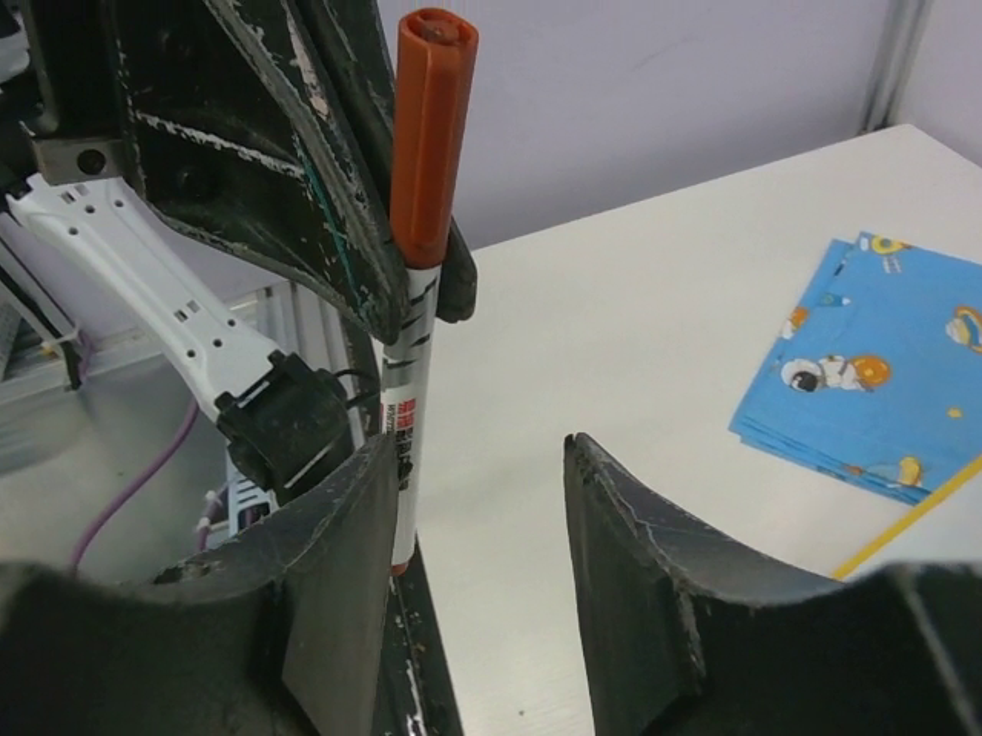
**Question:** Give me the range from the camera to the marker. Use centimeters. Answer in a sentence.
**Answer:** The depth of the marker is 10 cm.

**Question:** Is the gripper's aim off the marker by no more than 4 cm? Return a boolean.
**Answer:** false

